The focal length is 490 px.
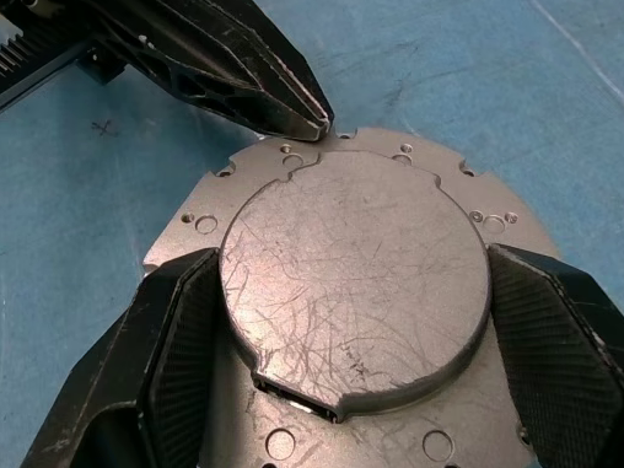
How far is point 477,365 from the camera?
0.090 meters

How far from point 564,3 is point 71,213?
19.7 cm

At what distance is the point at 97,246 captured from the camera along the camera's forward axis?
0.502 feet

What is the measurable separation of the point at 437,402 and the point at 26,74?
12.6 cm

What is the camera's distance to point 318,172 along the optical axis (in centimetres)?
10.9

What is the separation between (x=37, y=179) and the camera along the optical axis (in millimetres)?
168

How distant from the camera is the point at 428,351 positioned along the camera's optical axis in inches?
3.34

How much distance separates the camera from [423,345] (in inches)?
3.36

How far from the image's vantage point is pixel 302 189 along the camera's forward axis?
10.6 centimetres

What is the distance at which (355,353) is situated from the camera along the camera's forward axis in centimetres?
8.5

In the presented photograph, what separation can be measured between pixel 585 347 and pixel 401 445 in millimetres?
33

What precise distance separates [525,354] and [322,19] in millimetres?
155

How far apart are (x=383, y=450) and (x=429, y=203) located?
5.0 centimetres

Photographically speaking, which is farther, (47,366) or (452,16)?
(452,16)

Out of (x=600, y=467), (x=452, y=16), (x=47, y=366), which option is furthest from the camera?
(x=452, y=16)

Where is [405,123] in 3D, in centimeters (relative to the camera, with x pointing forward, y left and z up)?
(16.4, -3.2, 3.8)

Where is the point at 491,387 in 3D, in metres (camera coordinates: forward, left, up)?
(0.088, -0.032, -0.027)

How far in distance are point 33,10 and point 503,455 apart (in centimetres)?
15.2

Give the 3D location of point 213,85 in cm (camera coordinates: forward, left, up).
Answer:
(11.6, 2.4, 3.6)

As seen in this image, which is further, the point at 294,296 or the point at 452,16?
the point at 452,16

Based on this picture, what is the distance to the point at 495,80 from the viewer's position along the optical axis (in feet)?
0.555

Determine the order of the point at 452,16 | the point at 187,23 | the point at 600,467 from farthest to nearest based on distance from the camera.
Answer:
the point at 452,16
the point at 187,23
the point at 600,467
